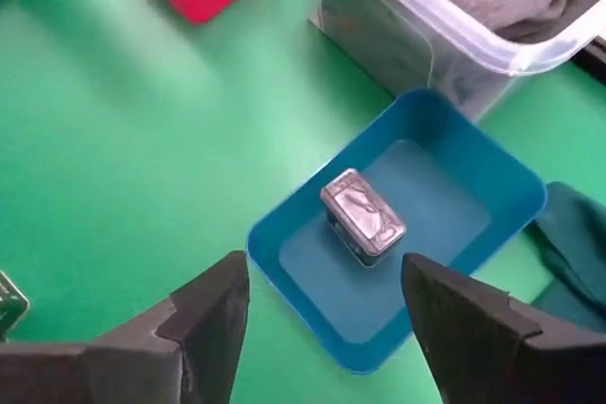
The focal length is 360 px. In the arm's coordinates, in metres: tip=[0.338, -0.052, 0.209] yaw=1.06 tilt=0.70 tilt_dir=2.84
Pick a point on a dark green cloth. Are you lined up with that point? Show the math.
Dark green cloth: pixel (591, 258)
Where the gripper would land, going straight down: (348, 303)
Gap right in the picture ≈ 0.182 m
Gap up in the picture ≈ 0.029 m
Picture right, in the arm's axes = (cos(yaw), sin(yaw)) = (cos(1.06), sin(1.06)) = (0.489, 0.872)
Picture up, in the arm's axes = (-sin(yaw), cos(yaw)) = (-0.872, 0.489)
Move = gap right × picture right + gap up × picture up = 0.182 × (0.489, 0.872) + 0.029 × (-0.872, 0.489) = (0.064, 0.173) m
New position = tip + move = (0.338, -0.052) + (0.064, 0.173) = (0.402, 0.121) m
Distance to move = √(0.064² + 0.173²) = 0.184 m
Lined up (within 0.02 m)? 0.184 ≥ 0.02, so no
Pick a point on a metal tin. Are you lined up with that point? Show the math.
Metal tin: pixel (364, 213)
Where the gripper would land, going straight down: (348, 303)
Gap right in the picture ≈ 0.015 m
Gap up in the picture ≈ 0.052 m
Picture right, in the arm's axes = (cos(yaw), sin(yaw)) = (cos(1.06), sin(1.06)) = (0.489, 0.872)
Picture up, in the arm's axes = (-sin(yaw), cos(yaw)) = (-0.872, 0.489)
Move = gap right × picture right + gap up × picture up = 0.015 × (0.489, 0.872) + 0.052 × (-0.872, 0.489) = (-0.038, 0.039) m
New position = tip + move = (0.338, -0.052) + (-0.038, 0.039) = (0.300, -0.013) m
Distance to move = √((-0.038)² + 0.039²) = 0.054 m
Lined up (within 0.02 m)? 0.054 ≥ 0.02, so no
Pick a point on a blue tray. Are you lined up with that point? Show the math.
Blue tray: pixel (468, 213)
Where the gripper would land, going straight down: (348, 303)
Gap right in the picture ≈ 0.106 m
Gap up in the picture ≈ 0.073 m
Picture right, in the arm's axes = (cos(yaw), sin(yaw)) = (cos(1.06), sin(1.06)) = (0.489, 0.872)
Picture up, in the arm's axes = (-sin(yaw), cos(yaw)) = (-0.872, 0.489)
Move = gap right × picture right + gap up × picture up = 0.106 × (0.489, 0.872) + 0.073 × (-0.872, 0.489) = (-0.012, 0.128) m
New position = tip + move = (0.338, -0.052) + (-0.012, 0.128) = (0.326, 0.076) m
Distance to move = √((-0.012)² + 0.128²) = 0.129 m
Lined up (within 0.02 m)? 0.129 ≥ 0.02, so no
